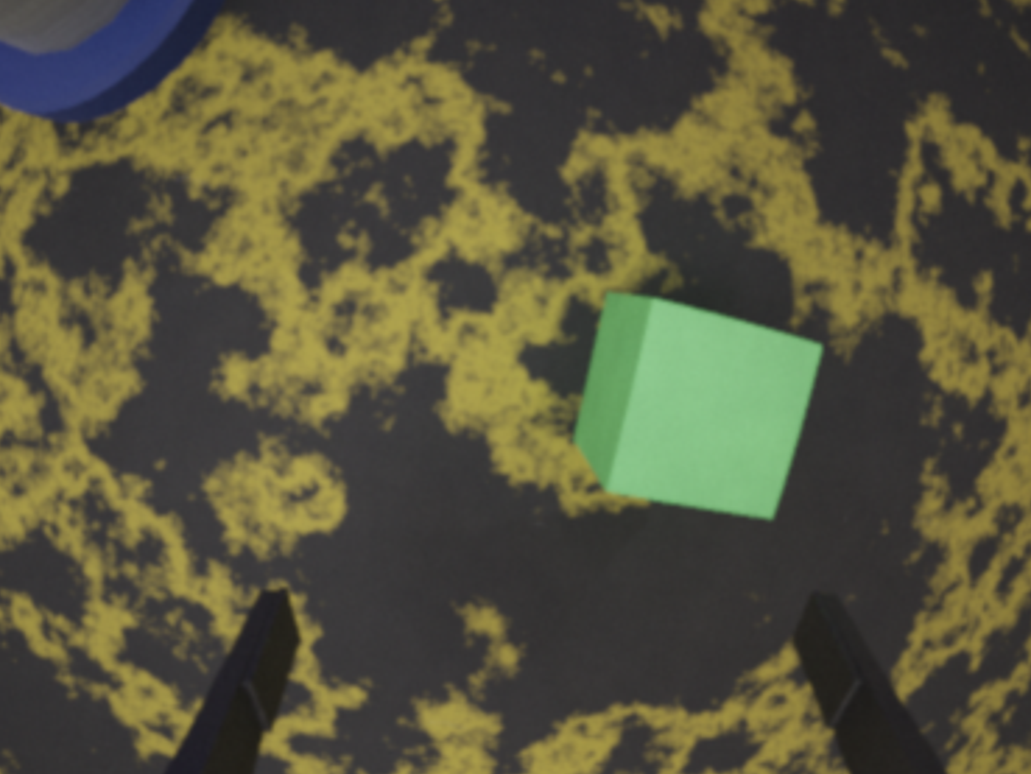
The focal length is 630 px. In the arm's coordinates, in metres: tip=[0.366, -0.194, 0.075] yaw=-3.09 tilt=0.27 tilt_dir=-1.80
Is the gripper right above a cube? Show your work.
Cube: pixel (694, 406)
Spot straight below the gripper: (523, 501)
Error right in the picture ≈ 0.033 m
Error up in the picture ≈ 0.038 m
Picture right, in the arm's axes = (cos(yaw), sin(yaw)) = (cos(-3.09), sin(-3.09)) = (-0.999, -0.052)
Picture up, in the arm's axes = (-sin(yaw), cos(yaw)) = (0.052, -0.999)
Move = error right · picture right + error up · picture up = 0.033 · (-0.999, -0.052) + 0.038 · (0.052, -0.999) = (-0.031, -0.040) m
Target = tip + move = (0.366, -0.194) + (-0.031, -0.040) = (0.335, -0.234) m
Distance to move = √((-0.031)² + (-0.040)²) = 0.051 m
Lined up (within 0.02 m)? 0.051 ≥ 0.02, so no
